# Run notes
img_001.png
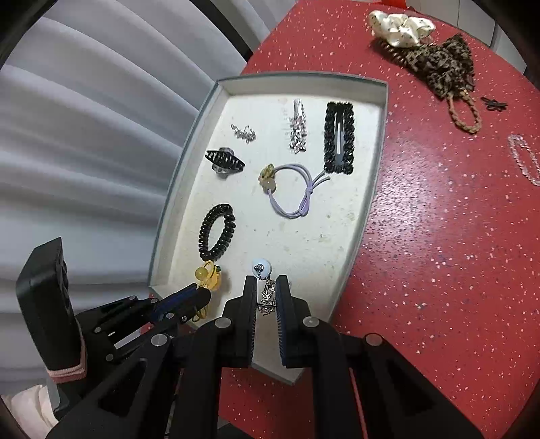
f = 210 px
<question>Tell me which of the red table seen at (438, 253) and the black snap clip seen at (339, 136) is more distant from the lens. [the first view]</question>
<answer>the black snap clip</answer>
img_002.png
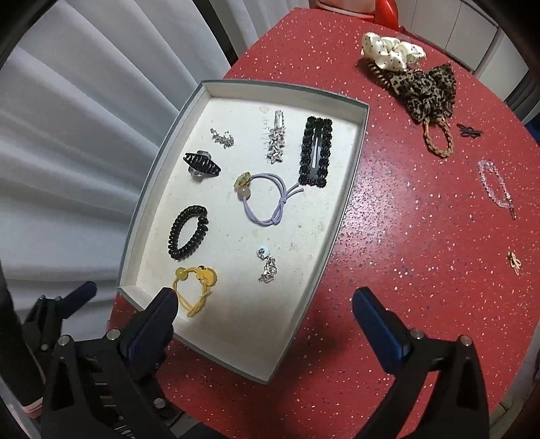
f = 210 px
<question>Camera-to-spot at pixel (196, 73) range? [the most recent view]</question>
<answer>0.356 metres</answer>
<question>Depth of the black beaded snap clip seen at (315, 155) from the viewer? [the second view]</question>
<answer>0.191 metres</answer>
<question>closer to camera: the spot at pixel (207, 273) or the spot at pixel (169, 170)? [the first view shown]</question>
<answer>the spot at pixel (207, 273)</answer>
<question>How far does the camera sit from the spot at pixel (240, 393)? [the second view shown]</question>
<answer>0.186 metres</answer>
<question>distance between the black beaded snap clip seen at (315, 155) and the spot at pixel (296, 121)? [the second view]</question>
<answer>0.050 metres</answer>
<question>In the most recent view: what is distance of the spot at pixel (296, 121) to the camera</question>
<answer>0.205 metres</answer>
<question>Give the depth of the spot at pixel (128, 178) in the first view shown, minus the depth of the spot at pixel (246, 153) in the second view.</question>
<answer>0.142 metres</answer>
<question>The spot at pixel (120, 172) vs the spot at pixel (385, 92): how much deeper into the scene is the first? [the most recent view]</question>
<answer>0.163 metres</answer>
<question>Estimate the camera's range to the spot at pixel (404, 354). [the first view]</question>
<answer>0.132 metres</answer>
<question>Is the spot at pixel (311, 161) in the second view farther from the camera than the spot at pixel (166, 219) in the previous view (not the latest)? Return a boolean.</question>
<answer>false</answer>
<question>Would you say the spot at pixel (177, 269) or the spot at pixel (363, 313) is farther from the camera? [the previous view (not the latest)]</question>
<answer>the spot at pixel (177, 269)</answer>
